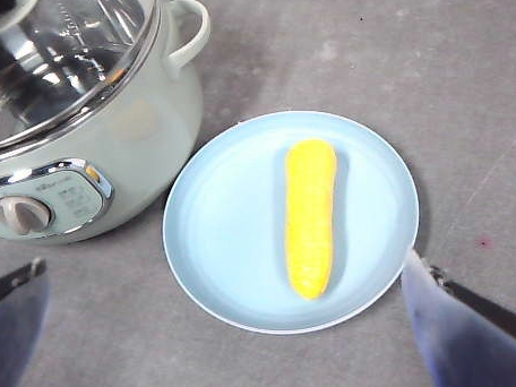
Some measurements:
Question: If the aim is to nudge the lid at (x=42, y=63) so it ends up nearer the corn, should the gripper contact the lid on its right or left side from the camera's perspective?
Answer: Left

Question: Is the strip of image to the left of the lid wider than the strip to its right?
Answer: No

